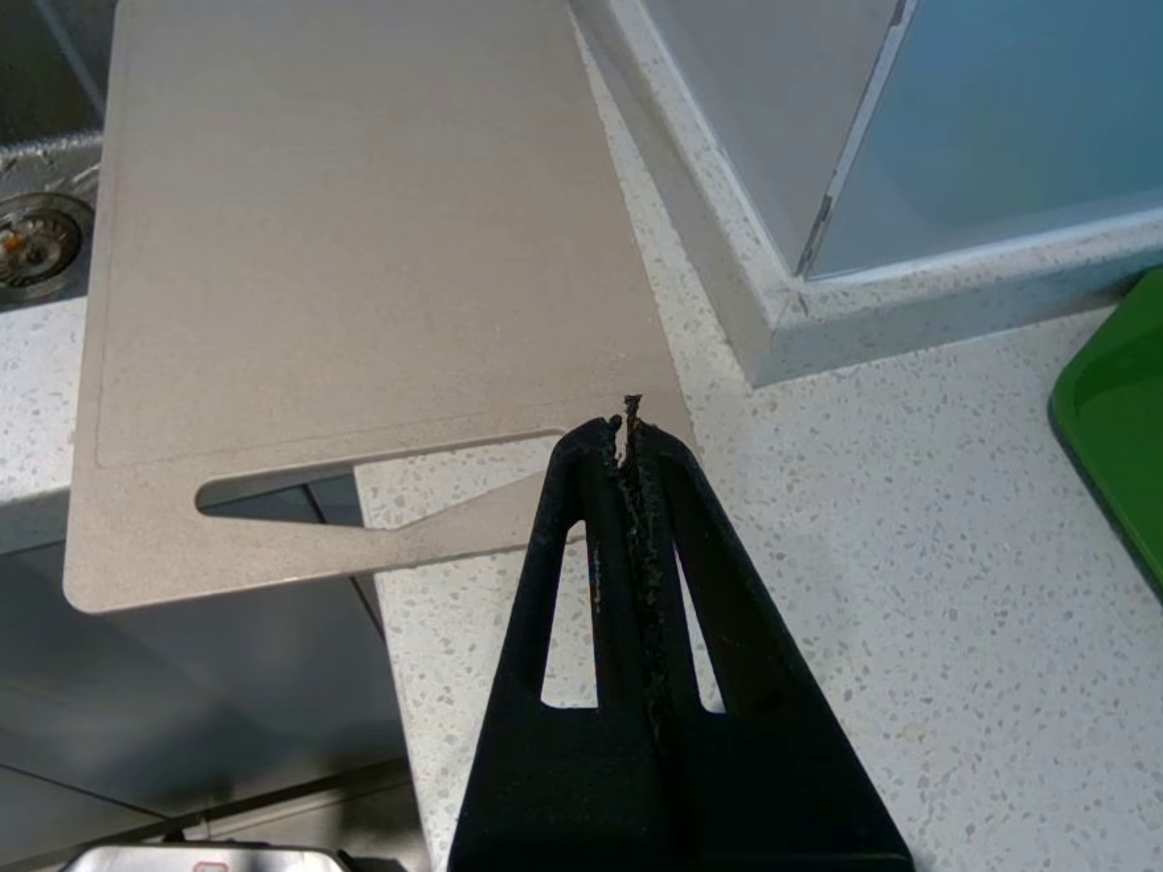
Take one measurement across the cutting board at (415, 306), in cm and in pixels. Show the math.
True span ≈ 25.3 cm
Endpoints: (87, 306), (655, 306)
Span in pixels = 655 - 87 = 568 px
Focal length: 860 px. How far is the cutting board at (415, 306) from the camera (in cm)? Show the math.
Distance = focal length · true span / span in pixels = 860 · 25.3 / 568 = 38.3 cm
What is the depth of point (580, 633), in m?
0.306
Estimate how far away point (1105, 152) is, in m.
0.305
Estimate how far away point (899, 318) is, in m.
0.344
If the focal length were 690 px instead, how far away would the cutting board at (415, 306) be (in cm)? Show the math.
Distance = focal length · true span / span in pixels = 690 · 25.3 / 568 = 30.7 cm
